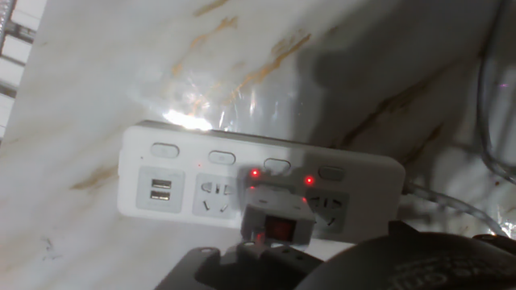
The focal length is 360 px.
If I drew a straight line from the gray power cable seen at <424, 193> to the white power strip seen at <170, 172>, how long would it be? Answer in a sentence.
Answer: From the gray power cable seen at <424, 193> to the white power strip seen at <170, 172> it is 21.4 cm.
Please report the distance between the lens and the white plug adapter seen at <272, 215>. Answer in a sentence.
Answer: Along the camera's viewing axis, the white plug adapter seen at <272, 215> is 21.1 cm out.
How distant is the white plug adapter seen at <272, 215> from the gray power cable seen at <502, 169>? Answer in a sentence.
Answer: A straight line from the gray power cable seen at <502, 169> to the white plug adapter seen at <272, 215> would be 22.8 cm long.
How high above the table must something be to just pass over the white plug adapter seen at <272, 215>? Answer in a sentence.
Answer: The top of the white plug adapter seen at <272, 215> is 10.0 cm above the table.
